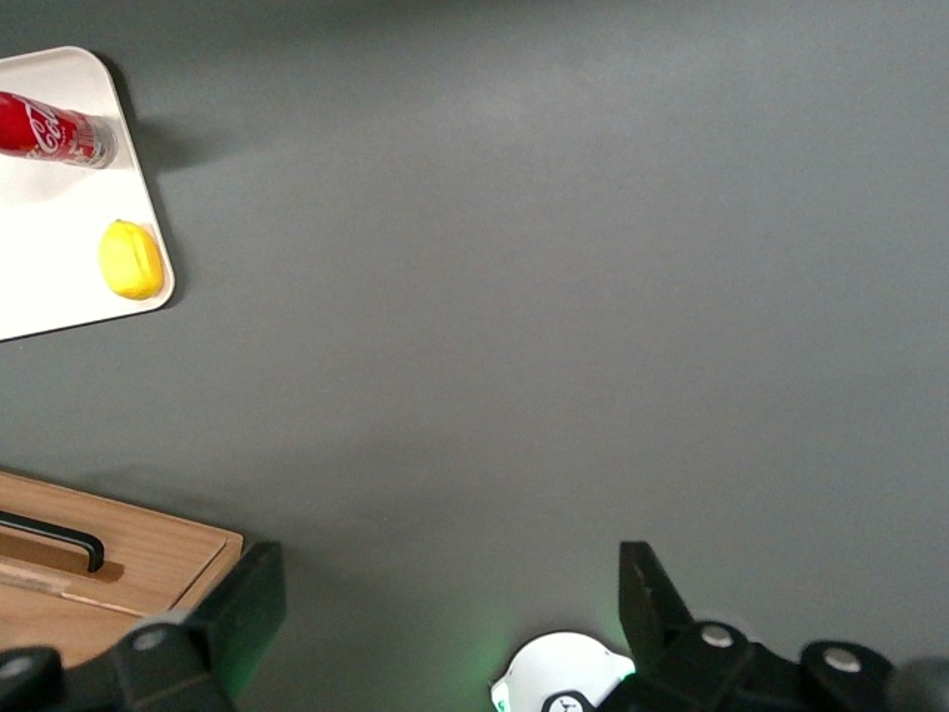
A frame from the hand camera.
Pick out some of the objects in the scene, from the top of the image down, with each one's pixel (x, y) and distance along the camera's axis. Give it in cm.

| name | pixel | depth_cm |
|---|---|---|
| red soda can | [34, 129] | 49.5 |
| white tray | [54, 217] | 61.1 |
| yellow lemon | [129, 258] | 58.6 |
| wooden drawer box | [154, 562] | 59.5 |

